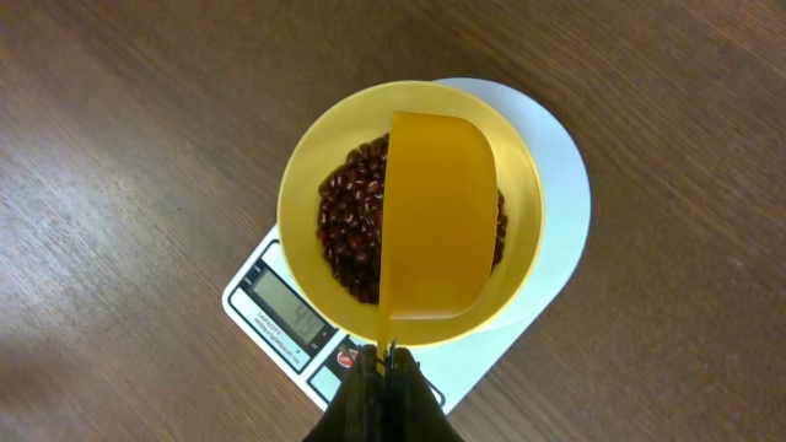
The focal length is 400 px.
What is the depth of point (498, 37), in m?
0.263
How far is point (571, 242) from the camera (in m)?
0.212
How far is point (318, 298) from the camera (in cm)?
18.5
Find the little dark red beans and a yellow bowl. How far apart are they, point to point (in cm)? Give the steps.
Little dark red beans: pixel (350, 240), depth ≈ 20.7 cm
Yellow bowl: pixel (295, 184), depth ≈ 19.2 cm
Gap across the image ≈ 3.7 cm
Depth gap = 20.7 - 19.2 = 1.5 cm
Distance = sqrt(gap across the image^2 + depth gap^2) = sqrt(3.7^2 + 1.5^2) = 4.0 cm
